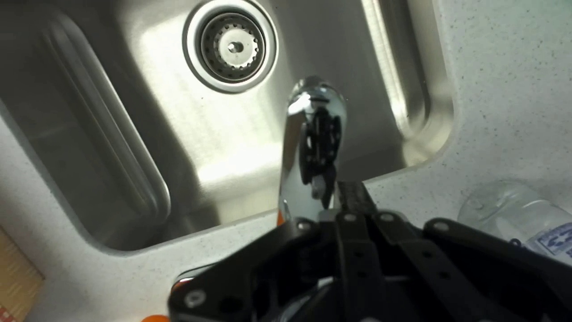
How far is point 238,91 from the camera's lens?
0.441m

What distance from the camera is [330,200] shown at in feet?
0.511

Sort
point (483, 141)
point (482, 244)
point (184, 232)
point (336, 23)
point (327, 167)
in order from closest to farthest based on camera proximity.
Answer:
point (482, 244)
point (327, 167)
point (483, 141)
point (336, 23)
point (184, 232)

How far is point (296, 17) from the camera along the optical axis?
15.61 inches

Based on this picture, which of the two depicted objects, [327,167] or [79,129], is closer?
[327,167]

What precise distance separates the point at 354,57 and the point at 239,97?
0.514 feet

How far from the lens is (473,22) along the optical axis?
0.245 metres

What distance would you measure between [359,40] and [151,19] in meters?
0.257

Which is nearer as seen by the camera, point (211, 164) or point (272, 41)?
point (272, 41)

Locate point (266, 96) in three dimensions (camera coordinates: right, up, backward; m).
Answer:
(-0.028, 0.088, -0.437)

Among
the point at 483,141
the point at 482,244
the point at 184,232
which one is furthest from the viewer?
the point at 184,232

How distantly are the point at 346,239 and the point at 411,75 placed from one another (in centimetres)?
32.0

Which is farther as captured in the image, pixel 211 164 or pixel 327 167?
pixel 211 164

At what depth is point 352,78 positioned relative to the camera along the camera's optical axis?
412mm

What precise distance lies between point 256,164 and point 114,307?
242 millimetres

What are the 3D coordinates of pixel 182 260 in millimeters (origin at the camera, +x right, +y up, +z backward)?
(-110, -104, -346)

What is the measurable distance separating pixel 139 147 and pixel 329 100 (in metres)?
0.387

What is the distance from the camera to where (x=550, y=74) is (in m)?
0.255

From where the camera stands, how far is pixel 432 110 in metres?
0.356

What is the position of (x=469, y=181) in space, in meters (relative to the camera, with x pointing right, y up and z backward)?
(0.162, -0.017, -0.292)

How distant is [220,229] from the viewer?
1.087 feet

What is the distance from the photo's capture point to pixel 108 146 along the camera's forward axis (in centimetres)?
43.1

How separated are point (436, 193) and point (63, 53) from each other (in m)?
0.444
